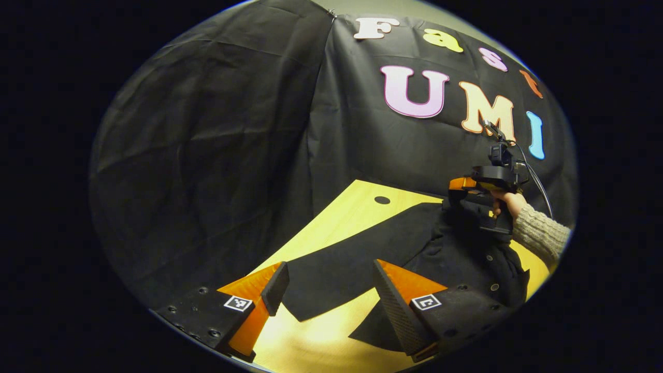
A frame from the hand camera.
Q1. Checking: how far is point (197, 142) from the yellow table at (331, 223) (inches)?
A1. 16.0 in.

Q2. Checking: how far is the black buttoned garment at (461, 254) from the black booth cloth at (218, 155) (inches)?
A2. 25.1 in.

Q3. Checking: how far is point (322, 66) from point (234, 212) (inches)?
A3. 35.6 in.

Q4. Checking: how far is point (326, 80) from point (333, 129) (inches)?
A4. 12.7 in.

Q5. Checking: how far is point (319, 178) from point (343, 165) (inches)?
A5. 6.5 in.

Q6. Is the gap between the camera and the yellow table at (331, 223) smaller than 9 in?
A6. No.

Q7. Depth to the black booth cloth at (218, 155), please. (in inches)
A7. 14.2 in.

